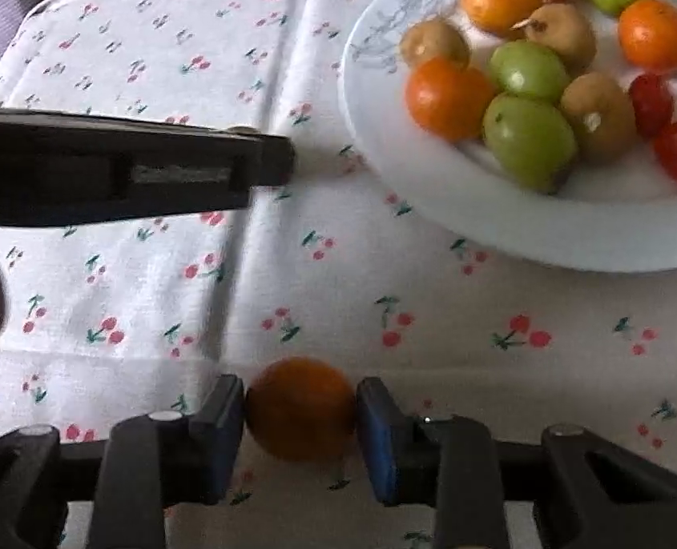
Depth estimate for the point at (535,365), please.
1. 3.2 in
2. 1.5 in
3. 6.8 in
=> 3. 6.8 in
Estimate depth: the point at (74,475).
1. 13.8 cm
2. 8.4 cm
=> 2. 8.4 cm
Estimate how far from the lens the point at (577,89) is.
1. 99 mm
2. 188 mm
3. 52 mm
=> 2. 188 mm
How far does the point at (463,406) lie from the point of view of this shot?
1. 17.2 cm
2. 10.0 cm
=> 1. 17.2 cm
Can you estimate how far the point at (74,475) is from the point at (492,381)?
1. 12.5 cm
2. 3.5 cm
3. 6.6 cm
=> 1. 12.5 cm
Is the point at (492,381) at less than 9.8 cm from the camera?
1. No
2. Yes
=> 1. No
